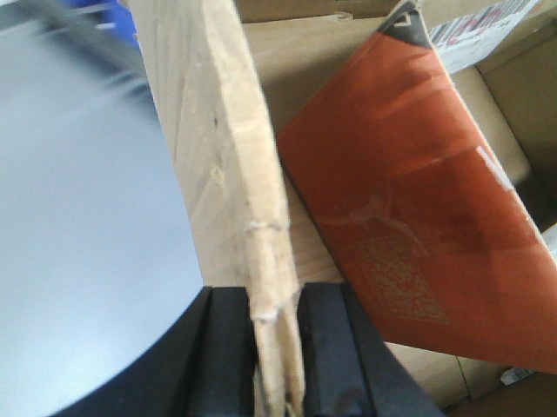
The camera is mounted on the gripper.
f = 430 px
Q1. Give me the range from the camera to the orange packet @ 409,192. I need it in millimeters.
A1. Approximately 197 mm.

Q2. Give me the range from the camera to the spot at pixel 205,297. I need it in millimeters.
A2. Approximately 97 mm.

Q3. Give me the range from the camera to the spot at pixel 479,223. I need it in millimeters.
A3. Approximately 171 mm.

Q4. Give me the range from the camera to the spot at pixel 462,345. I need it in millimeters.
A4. Approximately 222 mm.

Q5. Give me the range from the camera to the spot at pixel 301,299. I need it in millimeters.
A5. Approximately 93 mm.

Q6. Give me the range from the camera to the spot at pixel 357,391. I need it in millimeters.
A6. Approximately 70 mm.

